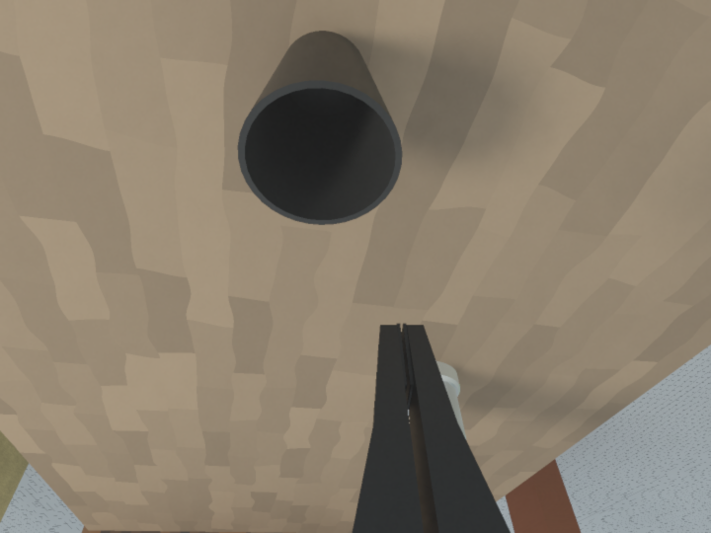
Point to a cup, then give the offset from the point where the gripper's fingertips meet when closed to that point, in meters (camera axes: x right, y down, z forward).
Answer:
[320,135], offset (-0.033, -0.097, 0.134)

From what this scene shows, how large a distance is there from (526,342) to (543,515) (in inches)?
83.51

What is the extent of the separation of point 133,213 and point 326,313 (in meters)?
0.19

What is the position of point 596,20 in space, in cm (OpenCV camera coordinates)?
(13.4, -13.7, 23.9)

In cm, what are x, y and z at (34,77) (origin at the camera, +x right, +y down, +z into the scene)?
(-18.6, -11.0, 25.0)

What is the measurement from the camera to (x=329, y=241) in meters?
0.35

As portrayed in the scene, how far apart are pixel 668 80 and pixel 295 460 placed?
65.5 centimetres

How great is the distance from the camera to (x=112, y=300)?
391 millimetres

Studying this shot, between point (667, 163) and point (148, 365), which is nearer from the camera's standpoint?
point (667, 163)

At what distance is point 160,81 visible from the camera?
254 mm

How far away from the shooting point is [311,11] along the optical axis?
0.23 m

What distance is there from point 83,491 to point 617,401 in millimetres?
859

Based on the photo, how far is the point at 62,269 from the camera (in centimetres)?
36.1

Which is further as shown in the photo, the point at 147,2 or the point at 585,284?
the point at 585,284

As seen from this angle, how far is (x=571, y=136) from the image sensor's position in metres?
0.29

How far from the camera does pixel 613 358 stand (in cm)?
49.4

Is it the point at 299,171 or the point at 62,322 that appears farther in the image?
the point at 62,322

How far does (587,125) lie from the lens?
28.4cm
